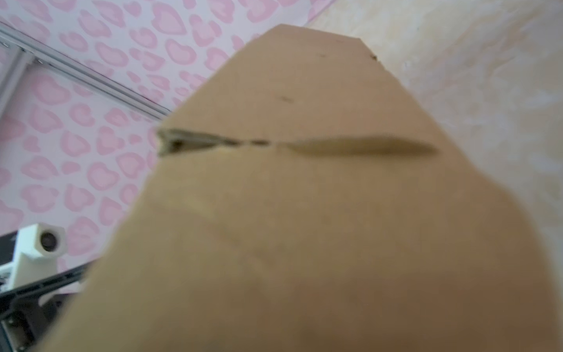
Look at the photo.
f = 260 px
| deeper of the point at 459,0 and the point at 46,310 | The point at 459,0 |
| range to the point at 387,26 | 39.1 cm |
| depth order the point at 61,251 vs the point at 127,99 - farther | The point at 127,99 |
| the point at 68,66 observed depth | 69.7 cm |
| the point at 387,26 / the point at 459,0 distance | 9.3 cm |
